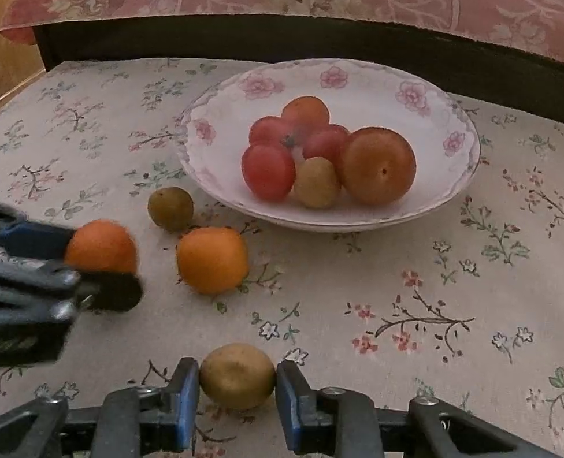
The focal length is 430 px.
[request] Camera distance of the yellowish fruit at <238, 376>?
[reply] 13.3 cm
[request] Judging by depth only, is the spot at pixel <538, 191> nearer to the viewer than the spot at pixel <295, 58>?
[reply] yep
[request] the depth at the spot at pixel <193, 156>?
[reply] 24.7 cm
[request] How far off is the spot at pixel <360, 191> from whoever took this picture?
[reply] 21.9 cm
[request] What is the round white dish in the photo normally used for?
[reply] It is normally used for holding or serving food.
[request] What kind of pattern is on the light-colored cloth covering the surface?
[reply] The cloth has a floral pattern of small flowers and leafy sprigs.
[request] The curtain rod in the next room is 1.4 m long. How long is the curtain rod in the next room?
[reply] The curtain rod in the next room is 1.4 m long.
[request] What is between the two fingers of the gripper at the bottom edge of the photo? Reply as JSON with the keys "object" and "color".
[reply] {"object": "round fruit", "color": "yellowish brown"}
